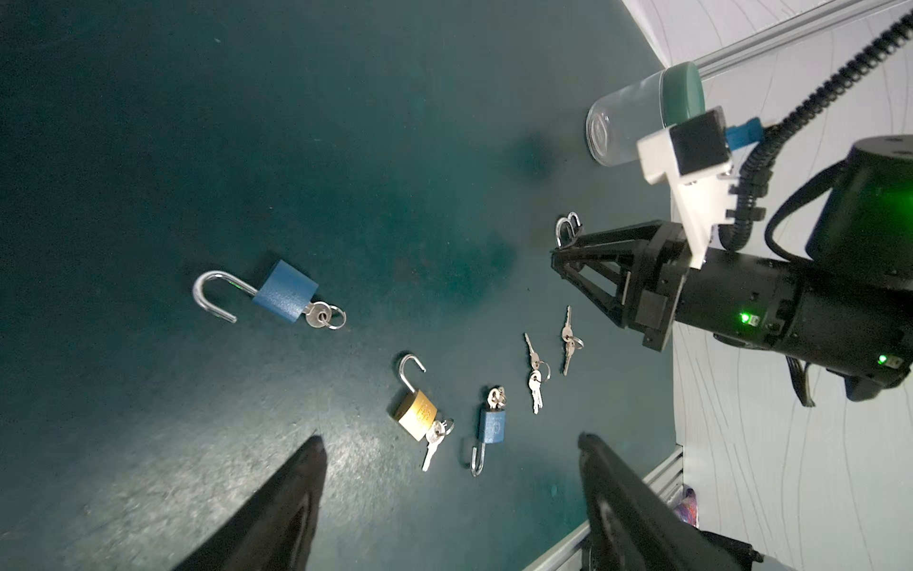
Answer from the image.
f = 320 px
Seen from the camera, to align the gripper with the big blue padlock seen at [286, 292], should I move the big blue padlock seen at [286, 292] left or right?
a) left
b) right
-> b) right
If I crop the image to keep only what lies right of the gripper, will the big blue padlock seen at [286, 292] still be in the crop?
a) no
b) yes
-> a) no
